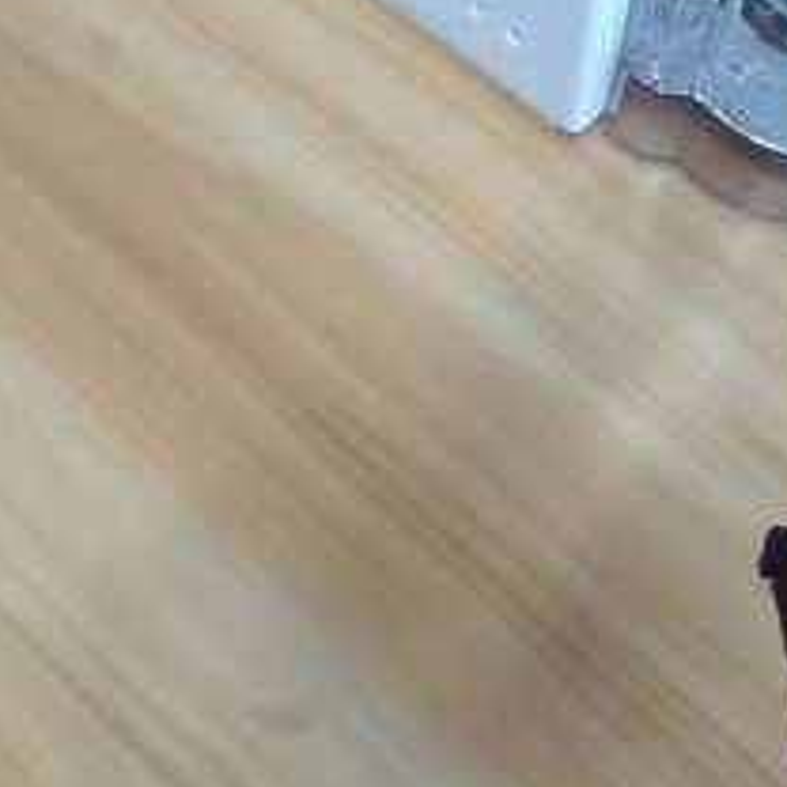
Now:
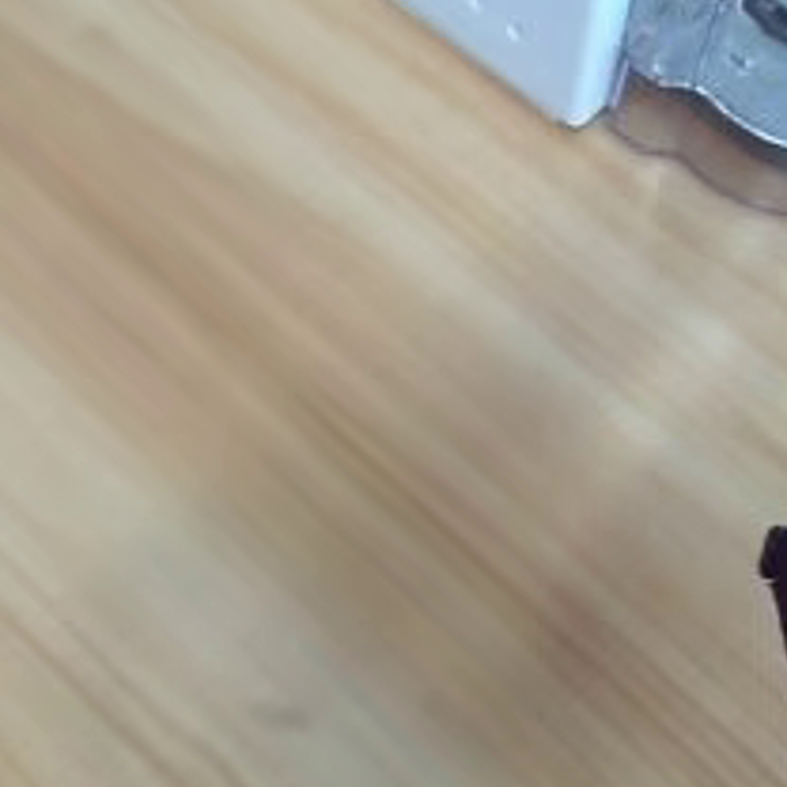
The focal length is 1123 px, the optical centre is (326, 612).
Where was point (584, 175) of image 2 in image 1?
[582, 181]
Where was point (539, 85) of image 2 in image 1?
[538, 91]
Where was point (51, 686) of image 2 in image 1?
[52, 688]
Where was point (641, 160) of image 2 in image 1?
[639, 166]
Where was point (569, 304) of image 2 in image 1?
[568, 309]
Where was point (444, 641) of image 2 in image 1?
[444, 643]
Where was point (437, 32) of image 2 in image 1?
[436, 38]
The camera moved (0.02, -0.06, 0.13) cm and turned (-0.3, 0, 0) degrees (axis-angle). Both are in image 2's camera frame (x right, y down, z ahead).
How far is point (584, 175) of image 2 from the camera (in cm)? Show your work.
Same point in image 1: (582, 181)
Lens distortion: small
Corrected for the turn = (582, 181) rotated by (0.3, 0, 0) degrees = (583, 174)
Disparity in x = 583 - 584 = -1 px, too small to triangulate
Estimated depth ≈ 27.4 cm
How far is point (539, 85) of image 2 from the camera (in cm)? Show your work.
Same point in image 1: (538, 91)
Lens distortion: small
Corrected for the turn = (538, 91) rotated by (0.3, 0, 0) degrees = (539, 84)
Disparity in y = 84 - 85 = -1 px, too small to triangulate
Estimated depth ≈ 26.8 cm
